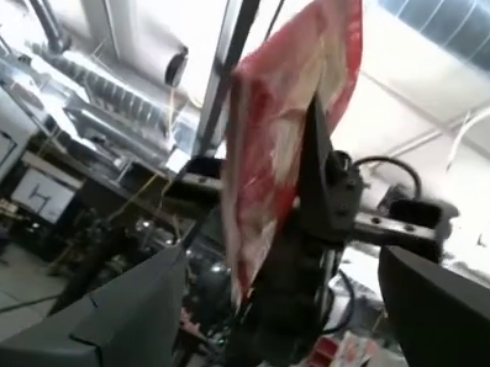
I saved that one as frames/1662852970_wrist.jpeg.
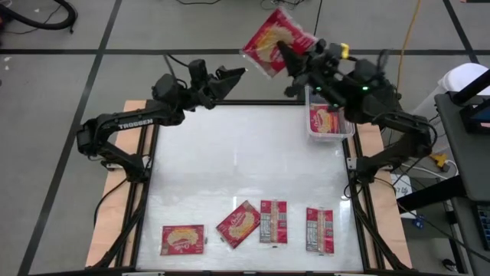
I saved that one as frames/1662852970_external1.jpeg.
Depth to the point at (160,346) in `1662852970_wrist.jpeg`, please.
9 cm

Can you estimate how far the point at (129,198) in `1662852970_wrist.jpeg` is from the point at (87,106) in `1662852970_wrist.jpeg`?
135 cm

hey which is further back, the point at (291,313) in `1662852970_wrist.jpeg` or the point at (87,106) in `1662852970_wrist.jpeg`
the point at (87,106) in `1662852970_wrist.jpeg`

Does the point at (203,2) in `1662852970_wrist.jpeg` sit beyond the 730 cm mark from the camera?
no

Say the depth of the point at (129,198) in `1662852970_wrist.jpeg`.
551 cm

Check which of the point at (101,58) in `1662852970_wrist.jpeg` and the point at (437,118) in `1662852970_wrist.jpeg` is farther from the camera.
the point at (101,58) in `1662852970_wrist.jpeg`

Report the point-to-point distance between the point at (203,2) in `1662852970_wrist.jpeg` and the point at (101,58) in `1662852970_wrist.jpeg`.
198 cm

